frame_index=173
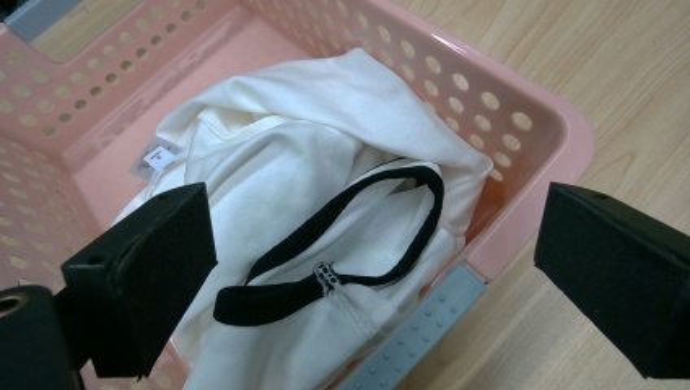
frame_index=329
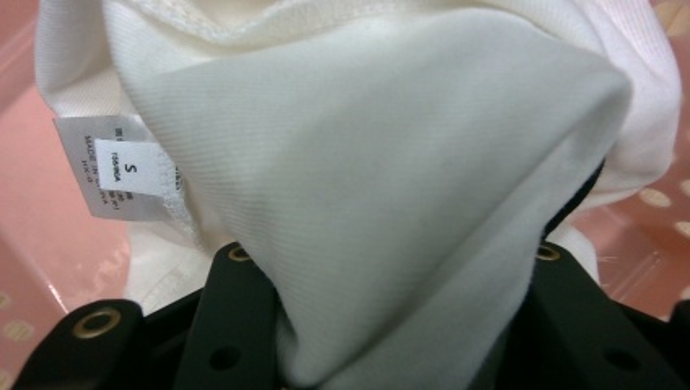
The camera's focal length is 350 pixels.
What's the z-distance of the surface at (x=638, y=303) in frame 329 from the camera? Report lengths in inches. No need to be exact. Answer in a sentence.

Along the camera's viewing axis, the surface at (x=638, y=303) in frame 329 is 5 inches out.

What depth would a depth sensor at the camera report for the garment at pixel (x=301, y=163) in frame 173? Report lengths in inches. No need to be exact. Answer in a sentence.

Seen from the camera, the garment at pixel (x=301, y=163) in frame 173 lies at a depth of 6 inches.

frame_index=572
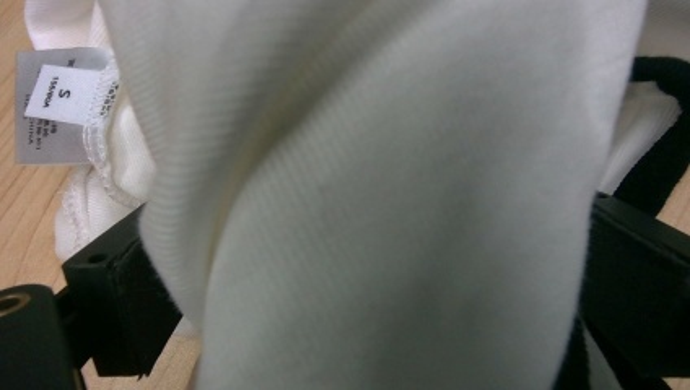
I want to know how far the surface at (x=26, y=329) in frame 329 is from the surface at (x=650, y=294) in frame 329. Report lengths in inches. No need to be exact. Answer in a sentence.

Measured in 3D, the distance from the surface at (x=26, y=329) in frame 329 to the surface at (x=650, y=294) in frame 329 is 9 inches.

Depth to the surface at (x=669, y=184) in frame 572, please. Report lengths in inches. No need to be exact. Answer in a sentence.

The distance from the camera to the surface at (x=669, y=184) in frame 572 is 4 inches.

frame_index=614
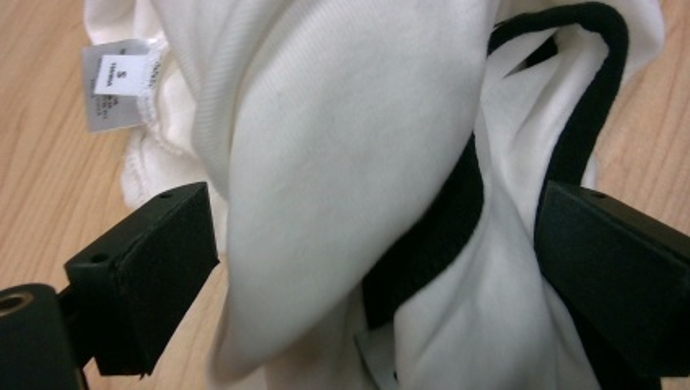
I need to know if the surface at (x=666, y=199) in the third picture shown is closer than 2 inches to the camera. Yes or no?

no

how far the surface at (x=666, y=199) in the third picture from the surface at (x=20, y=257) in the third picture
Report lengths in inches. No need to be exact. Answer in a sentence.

Going straight from the surface at (x=666, y=199) in the third picture to the surface at (x=20, y=257) in the third picture covers 7 inches.

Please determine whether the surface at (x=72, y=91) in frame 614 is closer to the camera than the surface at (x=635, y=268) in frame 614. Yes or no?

no

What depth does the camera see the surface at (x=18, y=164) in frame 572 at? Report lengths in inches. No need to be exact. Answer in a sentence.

The surface at (x=18, y=164) in frame 572 is at a depth of 5 inches.

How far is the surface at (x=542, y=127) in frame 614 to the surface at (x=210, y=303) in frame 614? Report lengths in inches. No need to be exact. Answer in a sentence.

Taking depth into account, the surface at (x=542, y=127) in frame 614 and the surface at (x=210, y=303) in frame 614 are 5 inches apart.

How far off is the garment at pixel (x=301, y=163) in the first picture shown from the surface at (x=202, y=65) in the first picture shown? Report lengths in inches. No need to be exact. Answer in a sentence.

Measured point to point, the surface at (x=202, y=65) in the first picture shown and the garment at pixel (x=301, y=163) in the first picture shown are 7 inches apart.

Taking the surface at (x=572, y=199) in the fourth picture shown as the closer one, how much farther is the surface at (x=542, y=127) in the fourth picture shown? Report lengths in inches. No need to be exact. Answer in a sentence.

Taking the surface at (x=572, y=199) in the fourth picture shown as the reference, the surface at (x=542, y=127) in the fourth picture shown is farther away by 1 inch.

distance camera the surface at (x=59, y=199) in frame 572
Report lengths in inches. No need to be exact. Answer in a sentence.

The photo places the surface at (x=59, y=199) in frame 572 at a depth of 4 inches.

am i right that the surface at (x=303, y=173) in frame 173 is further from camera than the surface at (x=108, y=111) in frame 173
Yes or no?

no

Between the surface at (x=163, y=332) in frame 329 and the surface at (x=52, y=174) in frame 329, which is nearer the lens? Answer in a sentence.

Weighing the surface at (x=52, y=174) in frame 329 against the surface at (x=163, y=332) in frame 329 for camera distance, the nearer is the surface at (x=163, y=332) in frame 329.

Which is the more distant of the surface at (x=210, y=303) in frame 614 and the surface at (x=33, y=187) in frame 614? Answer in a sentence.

In terms of distance to the camera, between the surface at (x=210, y=303) in frame 614 and the surface at (x=33, y=187) in frame 614 the larger belongs to the surface at (x=33, y=187) in frame 614.

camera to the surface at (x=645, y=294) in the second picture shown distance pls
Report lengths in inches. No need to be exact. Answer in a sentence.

The depth at the surface at (x=645, y=294) in the second picture shown is 5 inches.

